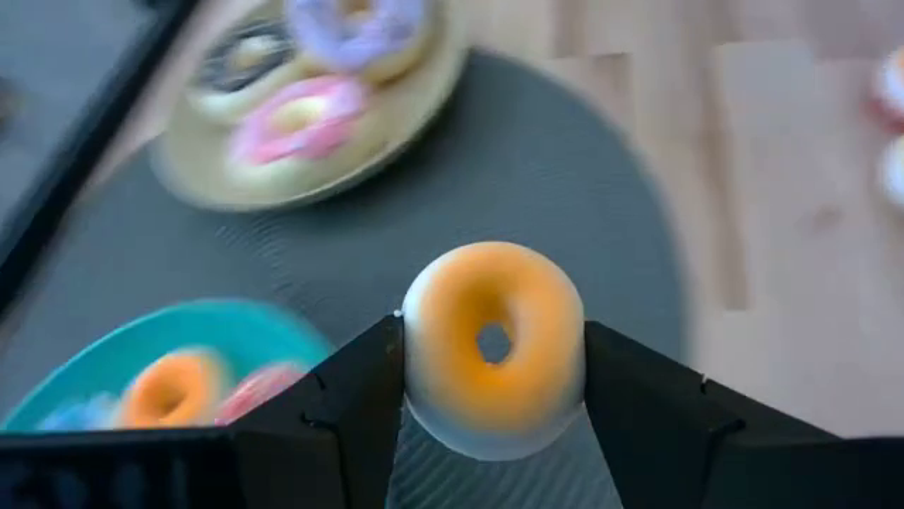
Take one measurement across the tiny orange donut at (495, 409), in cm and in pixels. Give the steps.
Real span ≈ 4.8 cm
Edge pixels: (490, 242), (497, 459)
Apparent span = √((497 − 490)² + (459 − 242)²) = 217 px
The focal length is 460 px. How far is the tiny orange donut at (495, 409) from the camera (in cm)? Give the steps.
Distance = focal length × real span ÷ apparent span = 460 × 4.8 ÷ 217 = 10.2 cm
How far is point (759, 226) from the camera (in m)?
0.192
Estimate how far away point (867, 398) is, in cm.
15.4
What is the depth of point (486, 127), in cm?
25.2
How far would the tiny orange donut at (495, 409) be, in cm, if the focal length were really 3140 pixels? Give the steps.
Distance = focal length × real span ÷ apparent span = 3140 × 4.8 ÷ 217 = 69.5 cm
